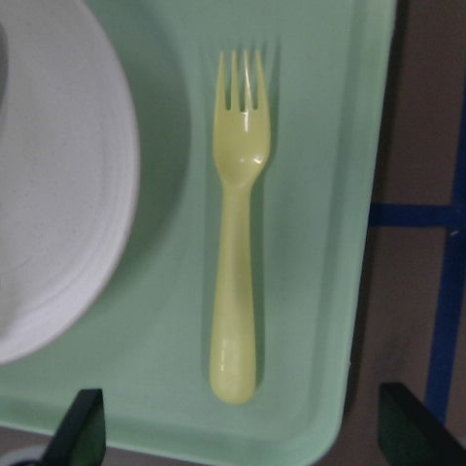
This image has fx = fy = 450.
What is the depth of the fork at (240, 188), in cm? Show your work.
Real span ≈ 15.6 cm
Endpoints: (237, 403), (243, 54)
Span in the image = √((243 - 237)² + (403 - 54)²) = 349 px
Depth = focal length · real span / span in the image = 450 · 15.6 / 349 = 20.1 cm
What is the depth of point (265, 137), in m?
0.19
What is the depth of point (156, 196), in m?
0.21
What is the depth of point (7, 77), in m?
0.21
